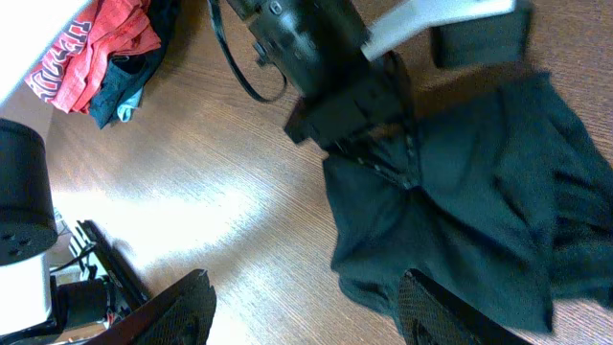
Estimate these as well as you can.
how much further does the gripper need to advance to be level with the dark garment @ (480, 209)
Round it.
Roughly 11 cm.
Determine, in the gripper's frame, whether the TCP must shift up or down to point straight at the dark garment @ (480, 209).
Down.
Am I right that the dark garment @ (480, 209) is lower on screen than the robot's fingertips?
No.
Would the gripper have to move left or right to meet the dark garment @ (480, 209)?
Right.
